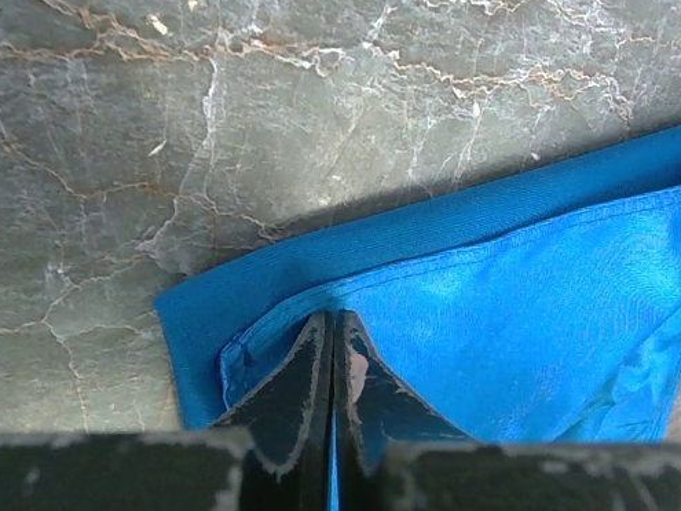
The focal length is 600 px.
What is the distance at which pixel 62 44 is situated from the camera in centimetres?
9.4

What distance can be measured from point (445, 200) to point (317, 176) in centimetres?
3.9

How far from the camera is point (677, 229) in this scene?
19.7cm

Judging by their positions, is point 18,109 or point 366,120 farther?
point 366,120

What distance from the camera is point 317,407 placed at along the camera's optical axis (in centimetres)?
8.9

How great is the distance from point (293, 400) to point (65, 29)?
0.07m

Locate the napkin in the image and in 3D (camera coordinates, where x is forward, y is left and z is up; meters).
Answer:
[574, 262], at (0.183, -0.072, -0.002)

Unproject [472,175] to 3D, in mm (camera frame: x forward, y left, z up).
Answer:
(157, -35, 21)

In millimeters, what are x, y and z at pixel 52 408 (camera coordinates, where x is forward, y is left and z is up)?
(124, 60, -32)

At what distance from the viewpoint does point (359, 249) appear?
0.14 meters

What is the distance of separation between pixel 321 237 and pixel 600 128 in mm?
97

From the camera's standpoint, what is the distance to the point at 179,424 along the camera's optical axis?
0.14m

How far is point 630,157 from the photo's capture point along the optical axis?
18.0cm

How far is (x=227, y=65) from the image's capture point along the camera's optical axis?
10.9 cm

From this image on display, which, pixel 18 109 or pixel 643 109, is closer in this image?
pixel 18 109

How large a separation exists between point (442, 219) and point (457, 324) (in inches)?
1.46

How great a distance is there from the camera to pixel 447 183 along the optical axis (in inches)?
6.06

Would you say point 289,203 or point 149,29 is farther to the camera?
point 289,203
